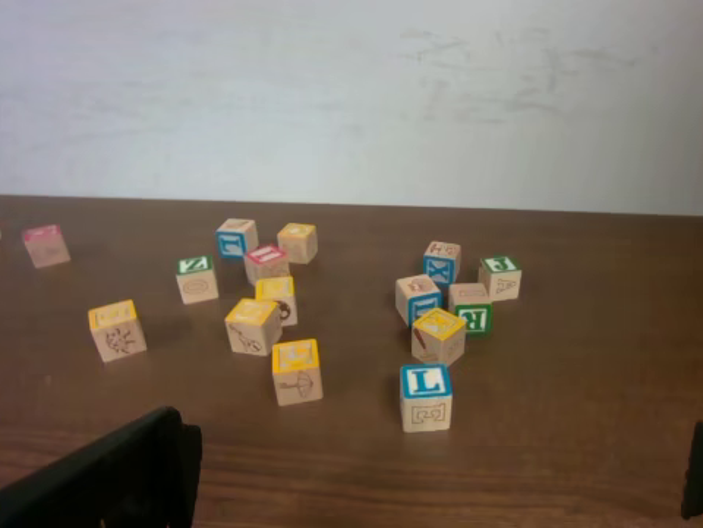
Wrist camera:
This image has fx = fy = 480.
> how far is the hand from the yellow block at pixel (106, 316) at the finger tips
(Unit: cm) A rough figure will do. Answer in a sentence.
Measured at the fingertips, my distance to the yellow block at pixel (106, 316) is 36 centimetres.
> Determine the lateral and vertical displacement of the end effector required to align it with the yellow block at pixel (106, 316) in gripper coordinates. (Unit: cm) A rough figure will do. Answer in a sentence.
Aligning the claw with the yellow block at pixel (106, 316) in the gripper's own frame takes 24 centimetres to the left and 12 centimetres down.
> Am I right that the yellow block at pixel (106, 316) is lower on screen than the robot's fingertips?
No.
